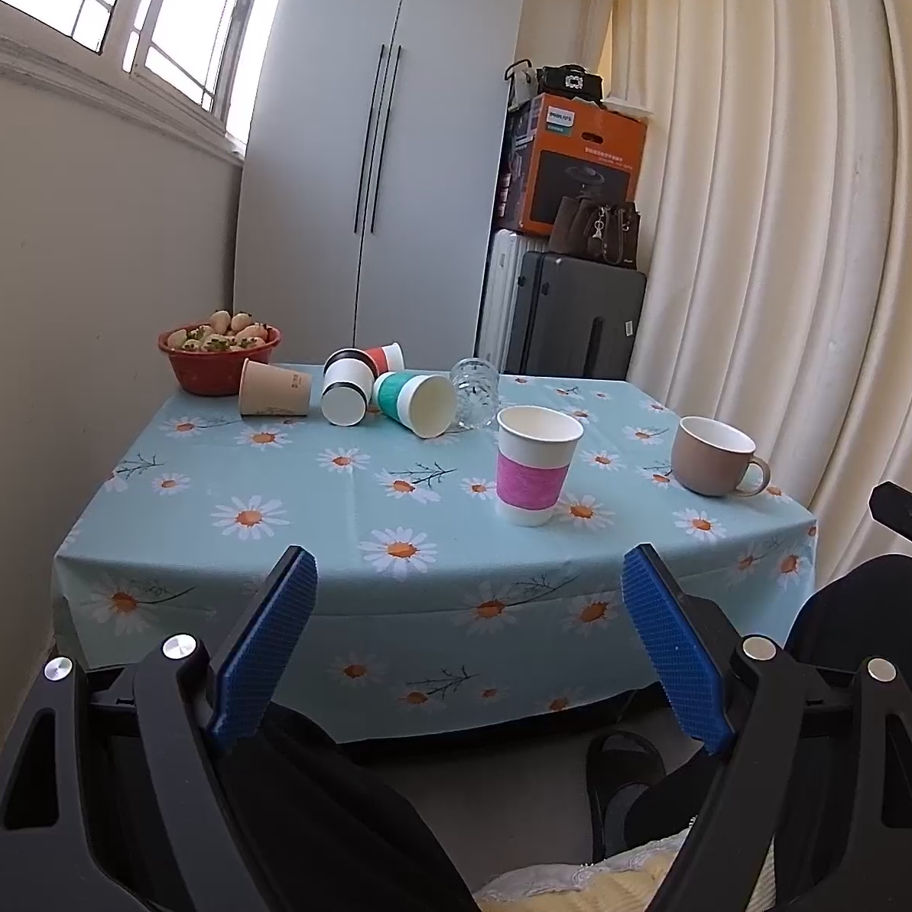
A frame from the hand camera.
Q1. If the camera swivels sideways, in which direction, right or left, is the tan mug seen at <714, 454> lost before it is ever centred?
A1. left

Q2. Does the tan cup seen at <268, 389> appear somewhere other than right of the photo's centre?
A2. yes

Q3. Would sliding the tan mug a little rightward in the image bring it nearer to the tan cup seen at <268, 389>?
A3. no

